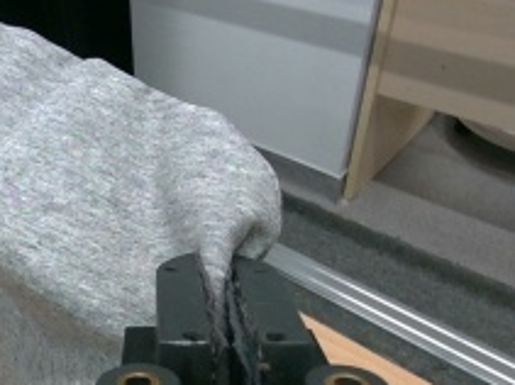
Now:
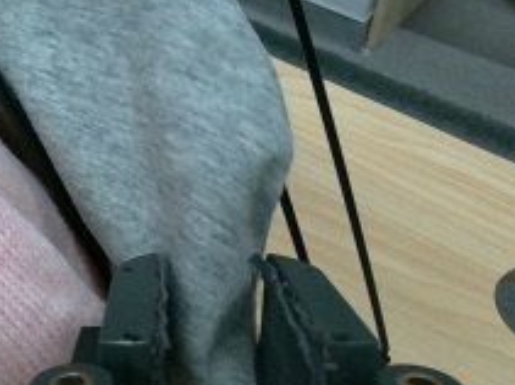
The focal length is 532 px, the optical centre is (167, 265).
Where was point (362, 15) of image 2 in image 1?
[337, 172]
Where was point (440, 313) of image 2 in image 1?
out of view
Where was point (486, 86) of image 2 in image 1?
[454, 235]
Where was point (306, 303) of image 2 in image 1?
on the gripper
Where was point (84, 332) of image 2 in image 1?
on the gripper
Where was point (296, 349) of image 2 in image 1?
on the gripper
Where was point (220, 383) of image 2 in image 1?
out of view
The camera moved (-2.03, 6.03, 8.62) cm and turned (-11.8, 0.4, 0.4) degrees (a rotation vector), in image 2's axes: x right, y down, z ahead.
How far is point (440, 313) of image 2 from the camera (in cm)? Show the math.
Match in image 1: out of view, so can't triangulate
Estimated depth: about 25.3 cm
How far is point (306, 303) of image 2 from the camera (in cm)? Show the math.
Match in image 1: it moves with the camera, so can't triangulate
Estimated depth: about 8.6 cm
